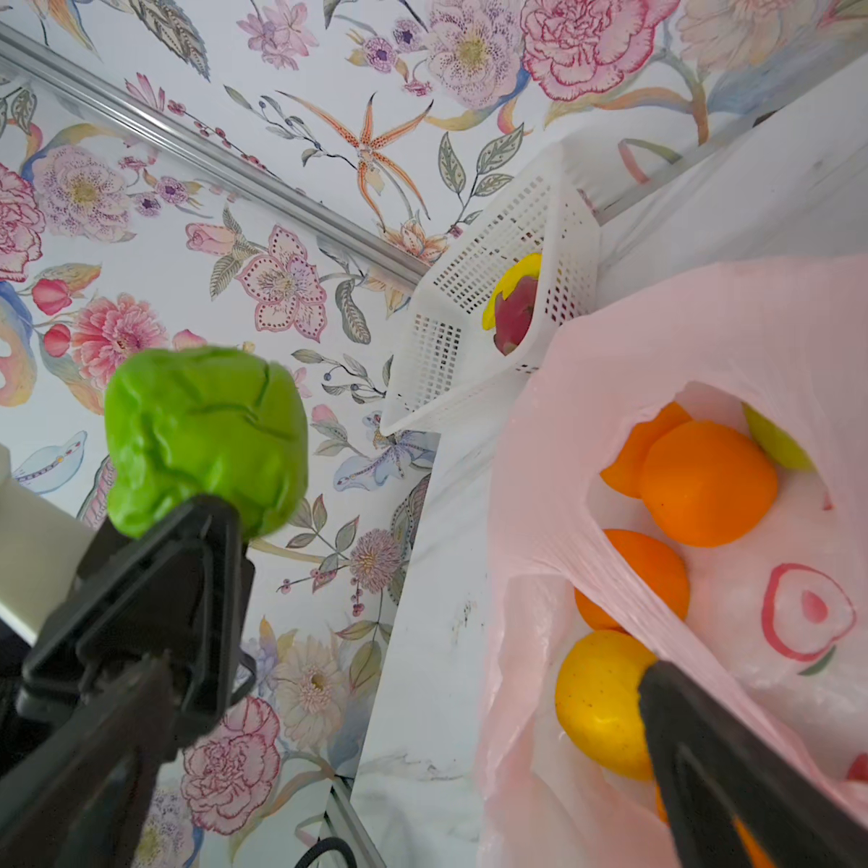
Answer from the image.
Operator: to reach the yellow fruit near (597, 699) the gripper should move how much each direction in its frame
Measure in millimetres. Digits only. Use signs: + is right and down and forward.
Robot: [119, 191, 133]
